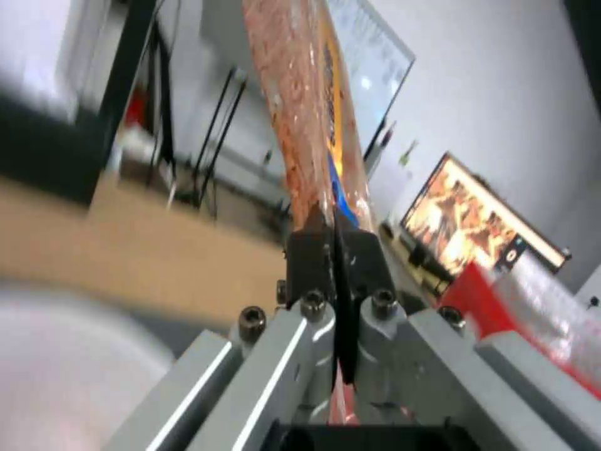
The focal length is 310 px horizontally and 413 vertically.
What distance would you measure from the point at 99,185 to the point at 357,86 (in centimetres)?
288.0

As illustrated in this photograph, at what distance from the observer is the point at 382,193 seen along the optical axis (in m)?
3.77

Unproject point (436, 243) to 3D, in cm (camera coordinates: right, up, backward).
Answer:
(69.3, -6.8, -153.1)

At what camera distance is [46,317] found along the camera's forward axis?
0.23 m

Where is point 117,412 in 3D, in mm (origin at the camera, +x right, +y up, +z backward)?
(-153, -117, -252)

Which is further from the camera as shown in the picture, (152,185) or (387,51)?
(387,51)

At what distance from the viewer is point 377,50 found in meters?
3.02

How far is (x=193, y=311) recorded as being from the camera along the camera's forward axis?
467 millimetres

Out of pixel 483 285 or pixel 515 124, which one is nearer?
pixel 483 285

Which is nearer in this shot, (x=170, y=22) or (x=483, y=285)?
(x=483, y=285)

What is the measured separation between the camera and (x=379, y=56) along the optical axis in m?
3.05

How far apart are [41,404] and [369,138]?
11.471ft

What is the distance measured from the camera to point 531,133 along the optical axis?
12.979ft

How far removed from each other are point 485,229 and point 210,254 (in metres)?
1.39

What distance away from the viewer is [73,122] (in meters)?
0.44

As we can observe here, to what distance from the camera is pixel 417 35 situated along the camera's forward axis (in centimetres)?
308.8

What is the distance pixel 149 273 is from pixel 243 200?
2682 mm

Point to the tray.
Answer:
(301, 114)
